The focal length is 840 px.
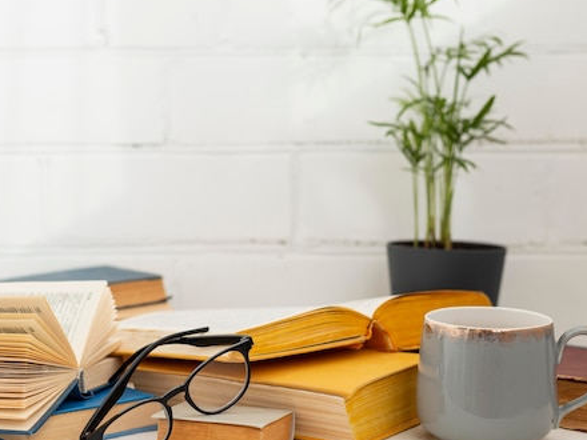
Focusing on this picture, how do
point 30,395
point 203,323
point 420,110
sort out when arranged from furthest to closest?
point 420,110, point 203,323, point 30,395

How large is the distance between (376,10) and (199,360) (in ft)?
2.01

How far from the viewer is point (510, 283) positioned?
3.99 feet

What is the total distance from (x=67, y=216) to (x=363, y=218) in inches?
16.8

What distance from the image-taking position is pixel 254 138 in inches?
47.4

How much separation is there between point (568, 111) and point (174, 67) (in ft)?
1.85

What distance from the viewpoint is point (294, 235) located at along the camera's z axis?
1.21 metres

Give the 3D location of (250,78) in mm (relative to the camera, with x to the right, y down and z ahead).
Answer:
(-62, -203, 1197)

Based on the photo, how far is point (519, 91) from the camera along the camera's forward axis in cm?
120

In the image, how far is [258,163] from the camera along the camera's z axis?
3.95 feet

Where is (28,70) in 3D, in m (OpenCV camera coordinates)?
(-0.38, -0.21, 1.19)

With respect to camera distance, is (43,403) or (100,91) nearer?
(43,403)

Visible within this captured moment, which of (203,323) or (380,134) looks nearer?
(203,323)

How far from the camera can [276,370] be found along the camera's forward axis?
0.80 meters

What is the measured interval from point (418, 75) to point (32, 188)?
0.57 meters

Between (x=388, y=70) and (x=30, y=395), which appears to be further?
(x=388, y=70)

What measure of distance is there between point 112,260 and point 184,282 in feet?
0.36

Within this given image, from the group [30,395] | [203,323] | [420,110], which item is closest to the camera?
[30,395]

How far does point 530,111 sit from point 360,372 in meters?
0.58

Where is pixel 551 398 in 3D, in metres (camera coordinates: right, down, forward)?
(0.22, 0.15, 0.73)

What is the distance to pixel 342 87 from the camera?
1.20 meters

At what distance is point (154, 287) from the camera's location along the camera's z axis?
1.09 metres

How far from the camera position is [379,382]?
769 millimetres
